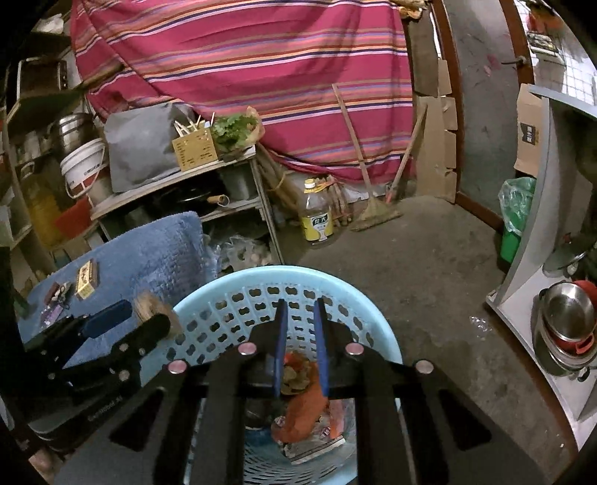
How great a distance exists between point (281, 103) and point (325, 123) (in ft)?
0.888

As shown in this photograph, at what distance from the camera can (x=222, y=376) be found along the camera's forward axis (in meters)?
0.062

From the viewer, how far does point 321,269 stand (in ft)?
3.415

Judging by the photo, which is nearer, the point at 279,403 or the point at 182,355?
the point at 182,355

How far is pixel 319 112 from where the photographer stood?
110.4 cm

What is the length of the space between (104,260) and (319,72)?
4.108ft

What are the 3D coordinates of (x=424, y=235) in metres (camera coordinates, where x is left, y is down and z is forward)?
(-0.662, -0.048, 1.098)

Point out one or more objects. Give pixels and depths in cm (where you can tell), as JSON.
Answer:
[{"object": "orange wrapper", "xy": [306, 407], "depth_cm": 26.9}, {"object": "oil bottle", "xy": [317, 220], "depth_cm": 109.6}, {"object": "small yellow-brown box", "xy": [87, 280]}, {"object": "light-blue perforated basket", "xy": [299, 272], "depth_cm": 26.3}, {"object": "blue towel", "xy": [157, 246], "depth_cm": 38.3}, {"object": "green bin", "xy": [517, 220]}]

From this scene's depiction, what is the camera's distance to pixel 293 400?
295 millimetres

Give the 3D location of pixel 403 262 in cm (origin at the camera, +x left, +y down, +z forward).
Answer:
(-47.3, 8.2, 97.5)

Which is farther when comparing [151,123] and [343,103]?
[343,103]

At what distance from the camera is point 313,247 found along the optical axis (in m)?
1.177

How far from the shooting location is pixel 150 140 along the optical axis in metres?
0.693

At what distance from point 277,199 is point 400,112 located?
0.930 m

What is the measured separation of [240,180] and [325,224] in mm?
474

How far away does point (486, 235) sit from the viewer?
977 millimetres

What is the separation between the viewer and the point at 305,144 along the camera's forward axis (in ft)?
3.845

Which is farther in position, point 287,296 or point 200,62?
point 200,62
